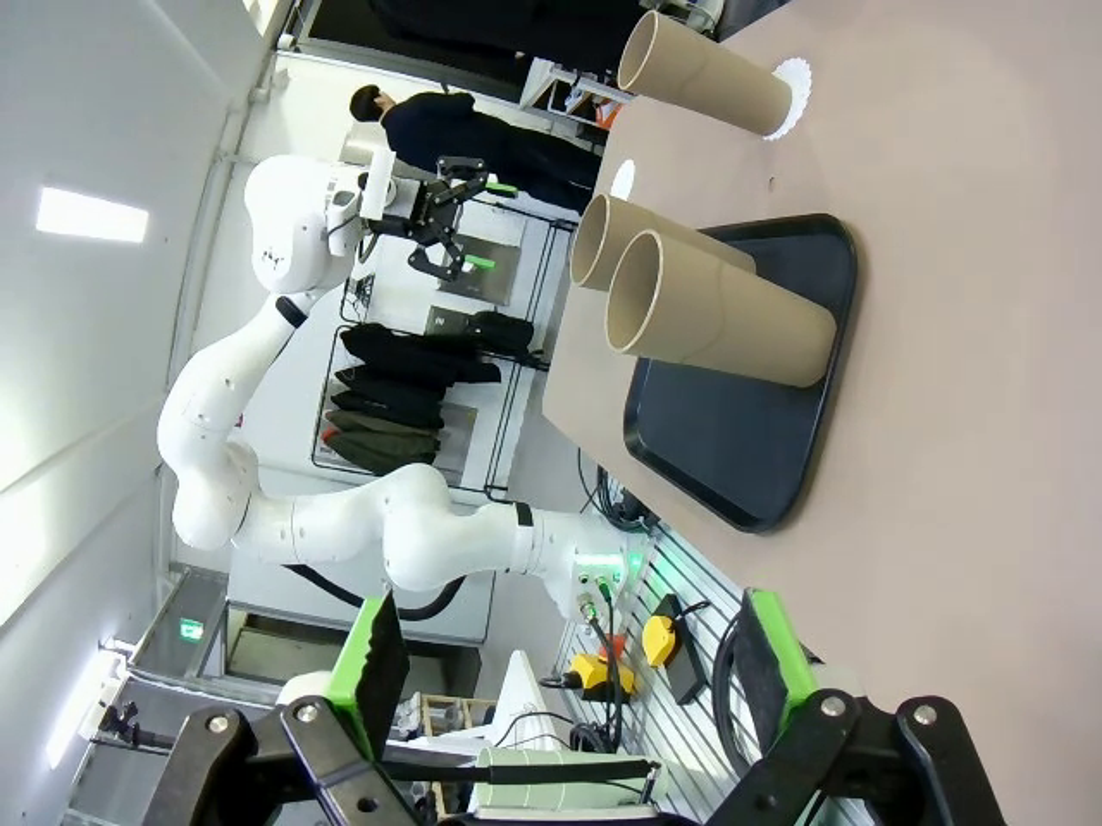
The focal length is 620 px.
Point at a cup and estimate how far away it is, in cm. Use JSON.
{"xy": [682, 305], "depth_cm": 38.1}
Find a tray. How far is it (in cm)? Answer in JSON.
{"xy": [729, 437], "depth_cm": 55.2}
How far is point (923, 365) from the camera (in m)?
0.349
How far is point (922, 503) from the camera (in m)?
0.334
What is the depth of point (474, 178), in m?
0.691
